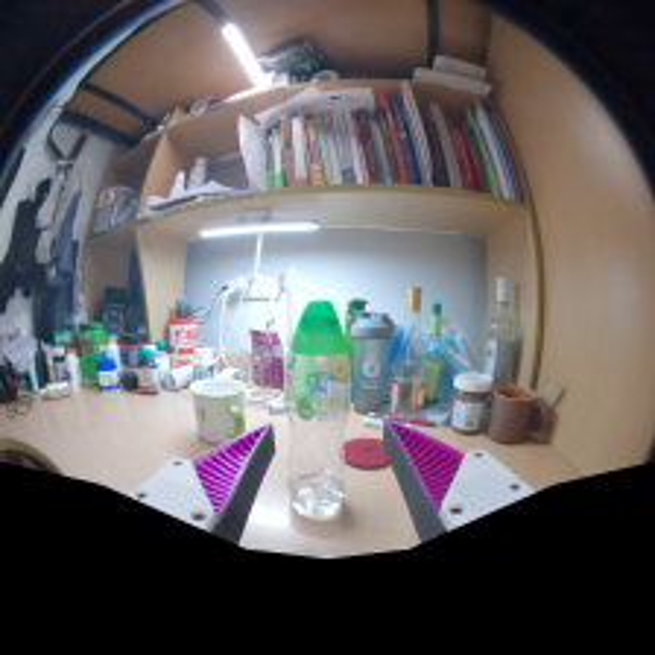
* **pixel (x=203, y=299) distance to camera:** 36 inches
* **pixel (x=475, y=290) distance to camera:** 30 inches
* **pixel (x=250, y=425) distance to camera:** 17 inches
